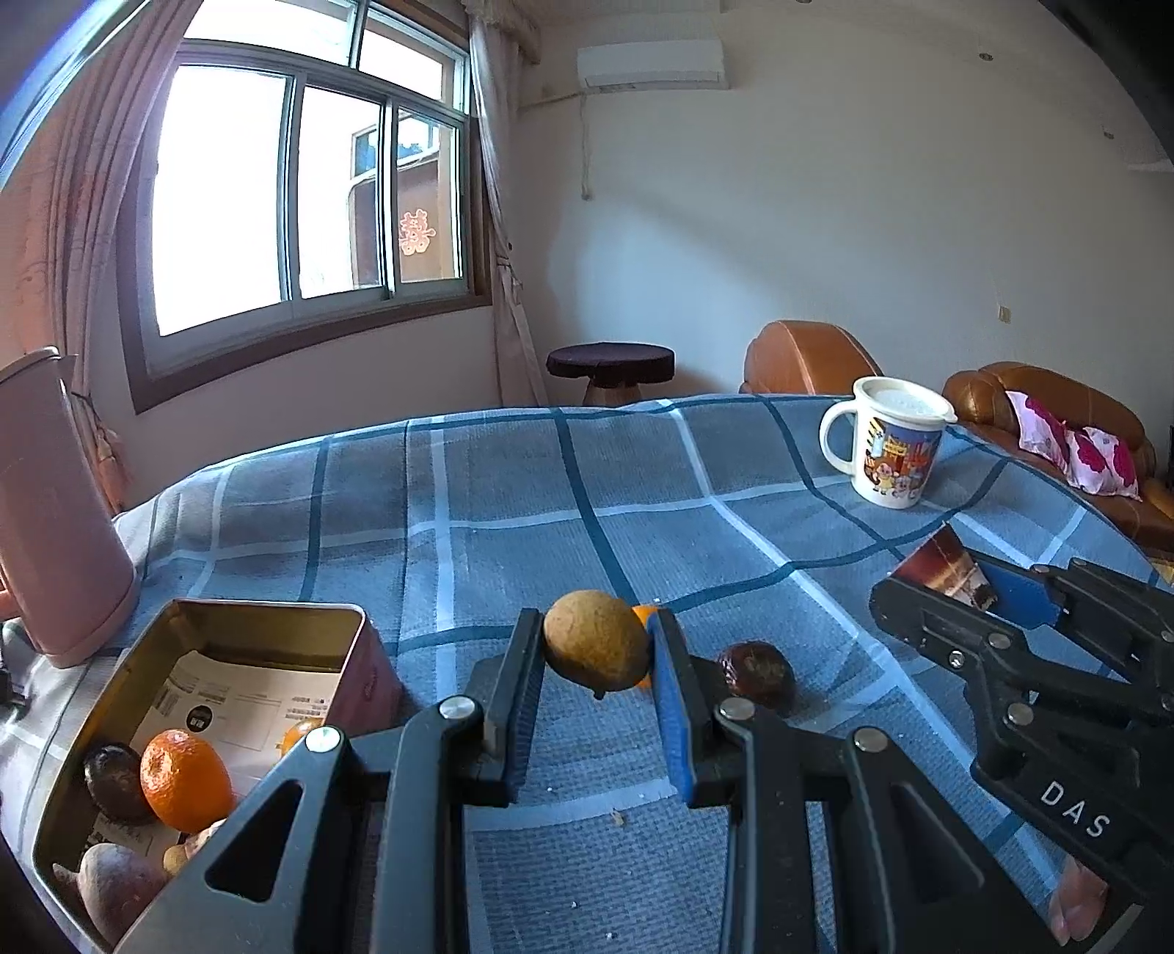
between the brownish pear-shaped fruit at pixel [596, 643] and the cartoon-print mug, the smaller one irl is the brownish pear-shaped fruit.
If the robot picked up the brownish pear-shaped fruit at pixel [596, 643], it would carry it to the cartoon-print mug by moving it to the right in the frame.
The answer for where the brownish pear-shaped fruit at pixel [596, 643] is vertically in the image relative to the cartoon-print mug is down.
